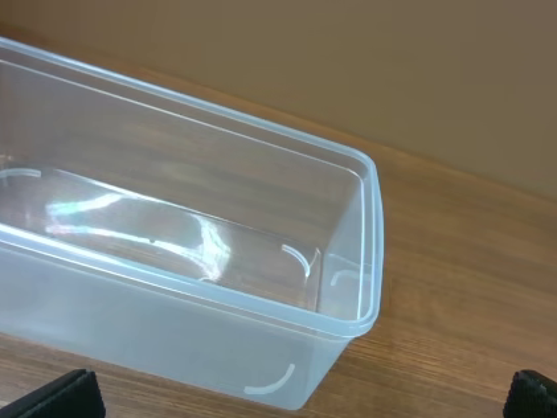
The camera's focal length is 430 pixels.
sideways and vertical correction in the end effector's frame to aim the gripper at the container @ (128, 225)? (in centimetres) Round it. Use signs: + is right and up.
(-14, -7)
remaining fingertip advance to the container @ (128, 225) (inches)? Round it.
10
